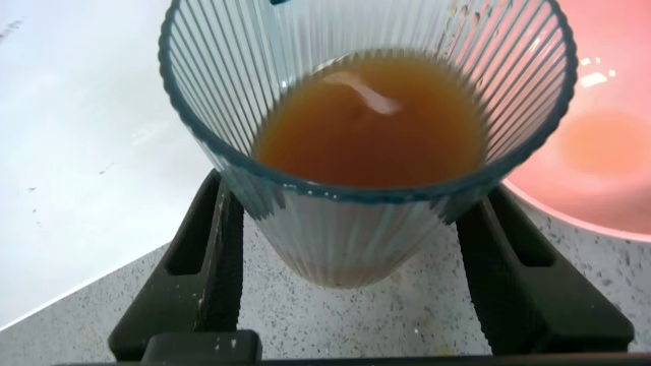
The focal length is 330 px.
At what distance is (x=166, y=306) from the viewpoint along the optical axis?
0.228ft

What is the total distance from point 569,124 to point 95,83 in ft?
1.005

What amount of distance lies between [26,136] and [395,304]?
0.276 m

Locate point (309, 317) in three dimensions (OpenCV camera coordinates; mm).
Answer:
(-8, 111, 268)

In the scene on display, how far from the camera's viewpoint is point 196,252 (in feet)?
0.284

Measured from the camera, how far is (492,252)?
8.5 centimetres

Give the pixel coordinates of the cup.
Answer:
(346, 229)

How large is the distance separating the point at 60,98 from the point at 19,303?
406mm

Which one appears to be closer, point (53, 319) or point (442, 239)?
point (442, 239)

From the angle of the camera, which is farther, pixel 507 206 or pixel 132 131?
pixel 132 131

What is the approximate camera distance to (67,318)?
0.429 metres

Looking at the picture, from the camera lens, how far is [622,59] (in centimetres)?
19.9

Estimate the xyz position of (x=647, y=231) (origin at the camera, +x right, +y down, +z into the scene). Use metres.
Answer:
(0.142, 0.021, 0.141)

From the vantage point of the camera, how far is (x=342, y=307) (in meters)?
0.258

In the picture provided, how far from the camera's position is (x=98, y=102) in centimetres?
20.8

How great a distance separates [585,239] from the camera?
0.649 feet

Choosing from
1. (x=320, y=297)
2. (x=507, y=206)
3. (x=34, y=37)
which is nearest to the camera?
(x=507, y=206)

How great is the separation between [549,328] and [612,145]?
205mm
